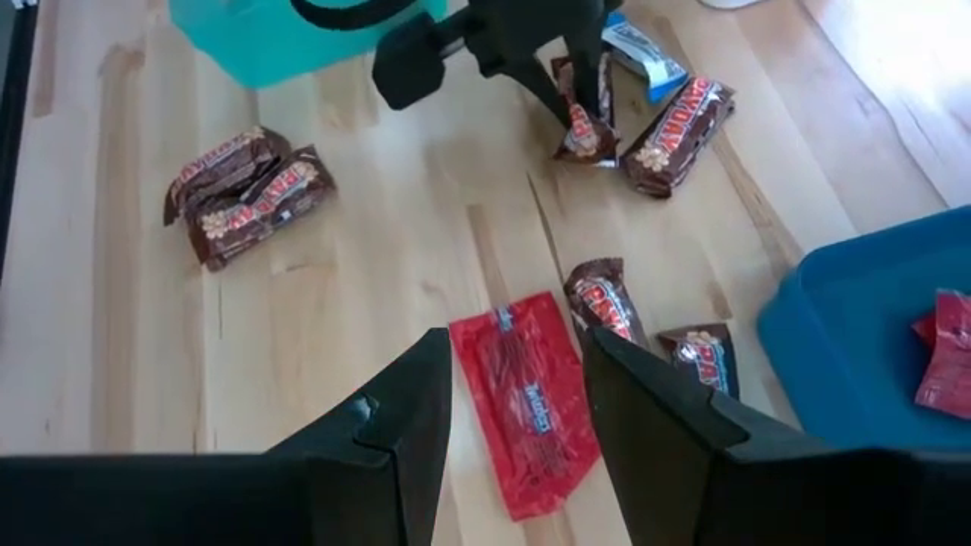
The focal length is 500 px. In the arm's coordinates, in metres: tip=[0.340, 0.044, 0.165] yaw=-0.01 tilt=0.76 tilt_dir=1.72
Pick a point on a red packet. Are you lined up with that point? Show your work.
Red packet: at (522, 396)
Spot straight below the gripper: (551, 424)
Error right in the picture ~ -0.014 m
Error up in the picture ~ 0.015 m
Picture right, in the arm's axes = (cos(yaw), sin(yaw)) = (cos(-0.01), sin(-0.01)) = (1.000, -0.010)
Picture up, in the arm's axes = (-sin(yaw), cos(yaw)) = (0.010, 1.000)
Move = error right * picture right + error up * picture up = -0.014 * (1.000, -0.010) + 0.015 * (0.010, 1.000) = (-0.014, 0.015) m
Target = tip + move = (0.340, 0.044) + (-0.014, 0.015) = (0.326, 0.059) m
Distance to move = sqrt((-0.014)**2 + 0.015**2) = 0.021 m
Lined up (within 0.02 m)? 0.021 >= 0.02, so no
